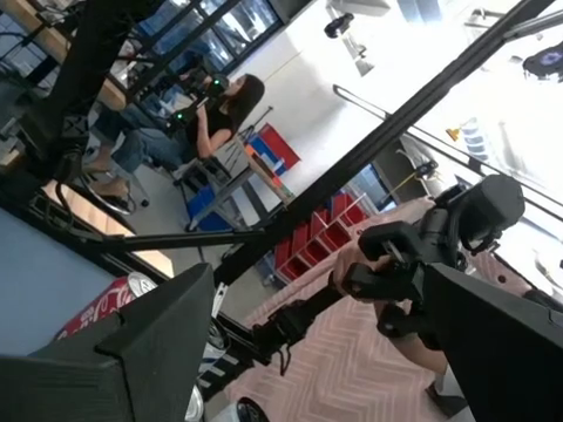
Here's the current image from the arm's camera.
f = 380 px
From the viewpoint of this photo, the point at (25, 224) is 565 millimetres away.
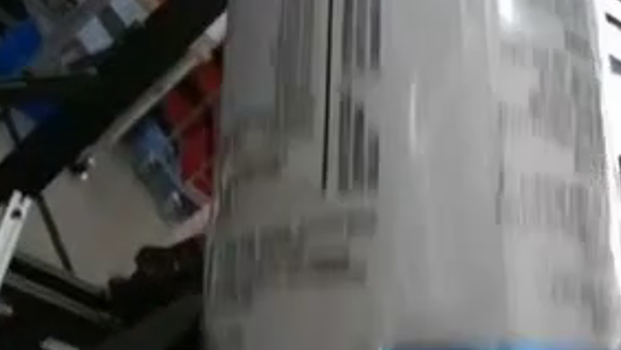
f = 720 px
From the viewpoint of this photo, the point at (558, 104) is 86 millimetres away.
